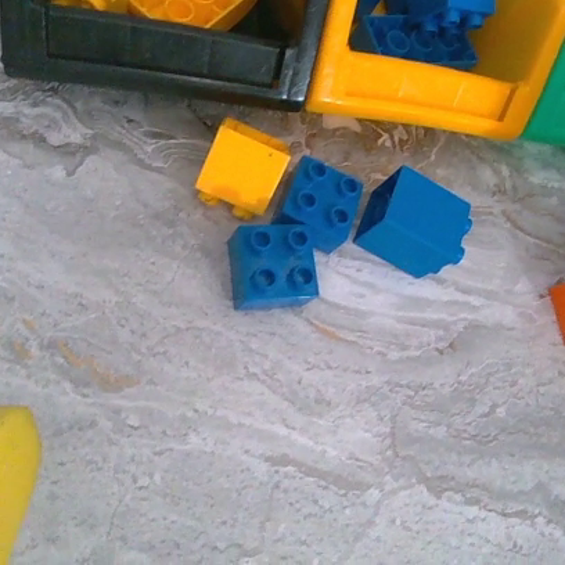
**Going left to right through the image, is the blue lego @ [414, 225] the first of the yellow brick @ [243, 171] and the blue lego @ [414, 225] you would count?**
no

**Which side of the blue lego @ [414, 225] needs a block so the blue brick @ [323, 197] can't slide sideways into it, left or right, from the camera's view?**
left

